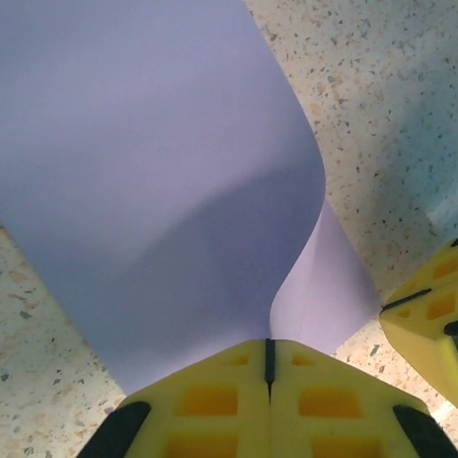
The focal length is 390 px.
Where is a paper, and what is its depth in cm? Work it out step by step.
Pixel: (132, 134)
Endpoints: (3, 224), (299, 107)
Span in the image = √((299 - 3)² + (224 - 107)²) = 318 px
Actual span ≈ 10.8 cm
Depth = focal length × actual span / span in the image = 390 × 10.8 / 318 = 13.2 cm
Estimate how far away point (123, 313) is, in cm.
12.7
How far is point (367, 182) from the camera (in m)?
0.159
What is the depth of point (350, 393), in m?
0.068
